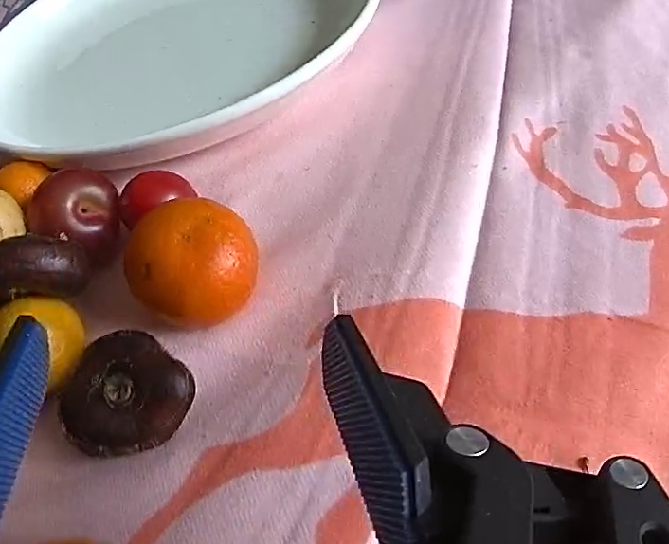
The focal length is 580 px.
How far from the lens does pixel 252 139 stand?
10.45 inches

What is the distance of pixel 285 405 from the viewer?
17.6cm

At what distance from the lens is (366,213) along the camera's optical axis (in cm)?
22.4

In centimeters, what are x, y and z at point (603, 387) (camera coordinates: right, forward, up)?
(8.3, 16.2, -3.7)

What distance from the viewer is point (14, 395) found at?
0.089 m

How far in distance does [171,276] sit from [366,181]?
0.304ft

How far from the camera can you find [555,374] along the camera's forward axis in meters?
0.168

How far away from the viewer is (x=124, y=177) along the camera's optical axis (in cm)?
25.3

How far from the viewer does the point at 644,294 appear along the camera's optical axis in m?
0.179

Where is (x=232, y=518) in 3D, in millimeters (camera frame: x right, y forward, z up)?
(-25, 153, -70)

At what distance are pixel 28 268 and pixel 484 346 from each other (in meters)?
0.148

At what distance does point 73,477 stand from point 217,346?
0.216ft

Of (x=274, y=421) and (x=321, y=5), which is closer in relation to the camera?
(x=274, y=421)

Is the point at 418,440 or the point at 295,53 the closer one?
the point at 418,440

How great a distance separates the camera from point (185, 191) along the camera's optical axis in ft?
0.719

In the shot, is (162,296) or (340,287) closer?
(162,296)

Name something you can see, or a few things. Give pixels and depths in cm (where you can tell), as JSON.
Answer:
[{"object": "plate", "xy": [336, 27]}, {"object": "dark chestnut-like fruit", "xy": [125, 392], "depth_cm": 16.9}, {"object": "pink deer-print cloth", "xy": [659, 293], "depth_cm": 17.8}, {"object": "larger orange", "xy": [191, 260], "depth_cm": 18.2}]

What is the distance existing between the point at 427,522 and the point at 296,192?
17.8 cm
